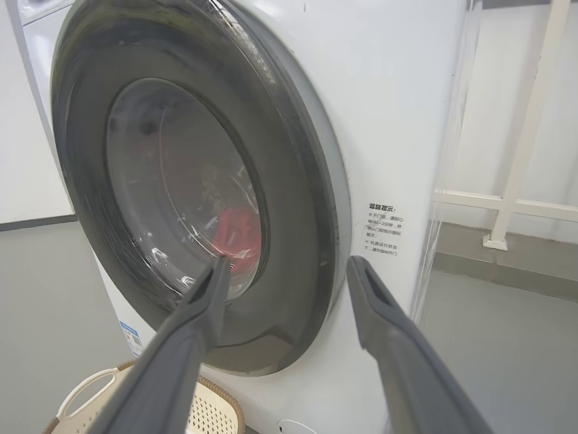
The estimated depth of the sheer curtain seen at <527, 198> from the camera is 85.0 cm.
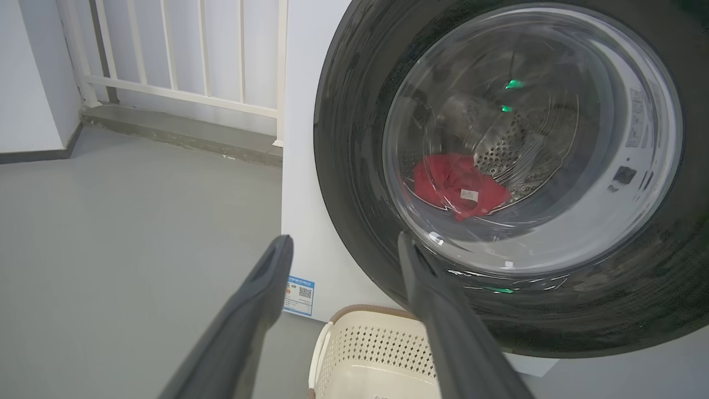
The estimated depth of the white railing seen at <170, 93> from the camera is 107.0 cm.
